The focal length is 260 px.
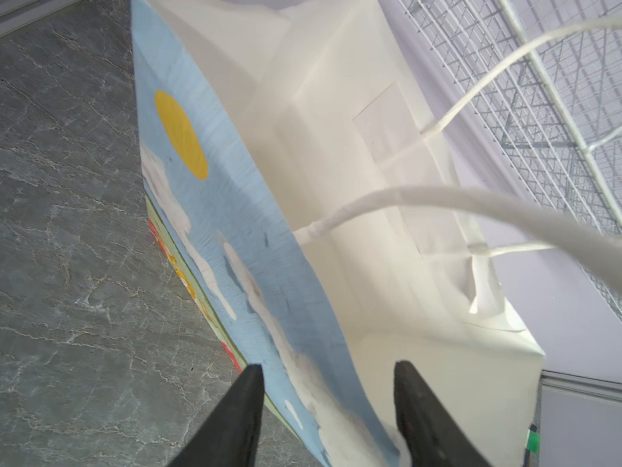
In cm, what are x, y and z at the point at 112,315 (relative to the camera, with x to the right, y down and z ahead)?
(-19.6, 7.5, 27.1)

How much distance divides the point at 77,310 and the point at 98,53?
266 millimetres

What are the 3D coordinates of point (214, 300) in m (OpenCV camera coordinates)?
(-0.063, 0.041, 0.178)

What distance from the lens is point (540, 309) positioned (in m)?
0.514

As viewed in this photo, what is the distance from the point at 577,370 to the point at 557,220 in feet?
2.781

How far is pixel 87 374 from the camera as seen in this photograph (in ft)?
0.835

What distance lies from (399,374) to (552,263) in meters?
0.496

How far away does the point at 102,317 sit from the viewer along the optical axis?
26.7 centimetres

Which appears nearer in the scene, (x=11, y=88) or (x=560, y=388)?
(x=11, y=88)

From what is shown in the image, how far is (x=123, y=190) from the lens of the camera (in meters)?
0.295

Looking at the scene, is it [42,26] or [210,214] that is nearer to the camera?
[210,214]

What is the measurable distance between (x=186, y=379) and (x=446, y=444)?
0.300 m

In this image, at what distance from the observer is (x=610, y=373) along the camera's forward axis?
22.15 inches

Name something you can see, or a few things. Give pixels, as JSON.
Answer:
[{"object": "loose white handle", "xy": [471, 197]}]

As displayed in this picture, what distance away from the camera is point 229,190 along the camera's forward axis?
0.299ft

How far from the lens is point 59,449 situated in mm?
238

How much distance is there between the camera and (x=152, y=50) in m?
0.080
